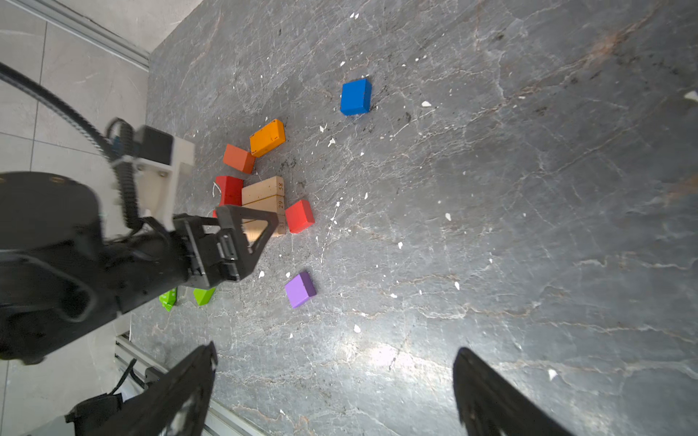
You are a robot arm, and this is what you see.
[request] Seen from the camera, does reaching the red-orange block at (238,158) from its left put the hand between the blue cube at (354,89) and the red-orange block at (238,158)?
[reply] no
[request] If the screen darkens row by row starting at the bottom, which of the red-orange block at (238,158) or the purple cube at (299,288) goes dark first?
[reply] the purple cube
